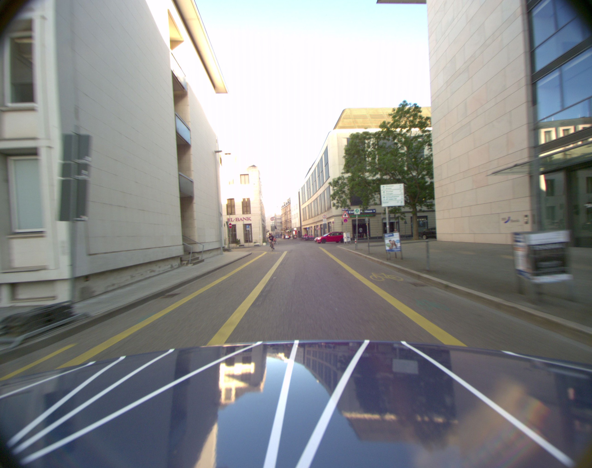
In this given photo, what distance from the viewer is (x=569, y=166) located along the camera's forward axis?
328 inches

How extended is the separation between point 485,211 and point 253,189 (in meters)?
27.7

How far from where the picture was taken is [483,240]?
12.4 meters

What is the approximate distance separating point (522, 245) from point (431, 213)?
35.7m

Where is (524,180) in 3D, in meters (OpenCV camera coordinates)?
(10.93, -2.68, 9.97)

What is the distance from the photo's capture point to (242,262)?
13.7 meters

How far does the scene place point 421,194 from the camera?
78.6 feet

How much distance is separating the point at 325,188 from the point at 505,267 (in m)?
34.6

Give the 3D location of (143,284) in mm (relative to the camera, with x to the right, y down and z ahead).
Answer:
(-5848, 1820, 7906)

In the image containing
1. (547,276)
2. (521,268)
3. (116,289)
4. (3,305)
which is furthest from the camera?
(116,289)

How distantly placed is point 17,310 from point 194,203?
8.70 metres

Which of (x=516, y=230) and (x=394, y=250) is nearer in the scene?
(x=394, y=250)

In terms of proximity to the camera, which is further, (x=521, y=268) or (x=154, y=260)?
(x=154, y=260)

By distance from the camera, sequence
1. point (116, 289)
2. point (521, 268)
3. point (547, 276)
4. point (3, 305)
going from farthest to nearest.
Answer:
point (116, 289) > point (3, 305) > point (521, 268) > point (547, 276)

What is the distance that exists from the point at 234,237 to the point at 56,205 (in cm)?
3513

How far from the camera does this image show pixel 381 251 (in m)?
14.0

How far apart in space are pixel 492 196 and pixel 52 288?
61.2 ft

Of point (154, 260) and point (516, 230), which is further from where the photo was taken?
point (516, 230)

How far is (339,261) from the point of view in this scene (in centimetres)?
1188

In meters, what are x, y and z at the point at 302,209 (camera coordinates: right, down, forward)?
(1.81, -8.99, 70.45)

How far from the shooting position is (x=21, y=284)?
5024 mm

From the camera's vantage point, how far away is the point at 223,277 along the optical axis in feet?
30.6

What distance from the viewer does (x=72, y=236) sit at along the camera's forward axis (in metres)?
5.31
